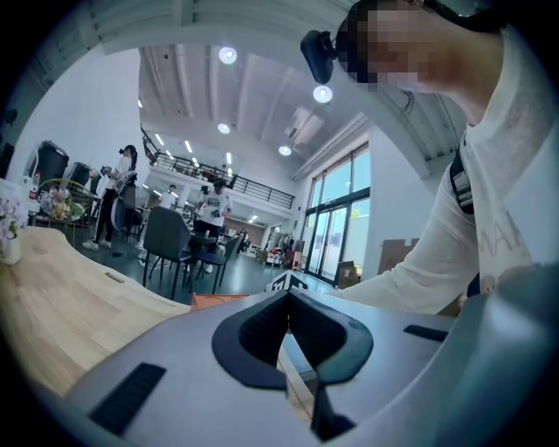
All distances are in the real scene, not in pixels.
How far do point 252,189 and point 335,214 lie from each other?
3732 mm

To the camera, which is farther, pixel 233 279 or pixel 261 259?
pixel 261 259

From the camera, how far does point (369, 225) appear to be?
2518mm

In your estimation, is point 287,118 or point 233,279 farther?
point 287,118

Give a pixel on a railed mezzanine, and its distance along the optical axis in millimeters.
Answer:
(196,167), 5374 millimeters

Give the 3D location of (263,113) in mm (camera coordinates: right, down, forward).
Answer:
(-777, -4488, 4437)

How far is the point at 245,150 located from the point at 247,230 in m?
3.844

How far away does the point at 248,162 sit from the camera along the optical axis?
228.08 inches

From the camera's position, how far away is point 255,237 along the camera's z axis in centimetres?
629.3

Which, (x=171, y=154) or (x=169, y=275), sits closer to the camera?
(x=169, y=275)

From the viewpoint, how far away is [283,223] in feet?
21.024

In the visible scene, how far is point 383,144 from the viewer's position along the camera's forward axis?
2555 millimetres

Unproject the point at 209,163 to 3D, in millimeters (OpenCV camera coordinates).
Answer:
(-3468, -2856, 5474)

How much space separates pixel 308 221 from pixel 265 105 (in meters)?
5.033

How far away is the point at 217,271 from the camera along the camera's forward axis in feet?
4.631

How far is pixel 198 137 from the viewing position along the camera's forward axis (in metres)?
4.978

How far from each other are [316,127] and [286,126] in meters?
1.413

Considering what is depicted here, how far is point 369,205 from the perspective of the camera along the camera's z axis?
3117 millimetres
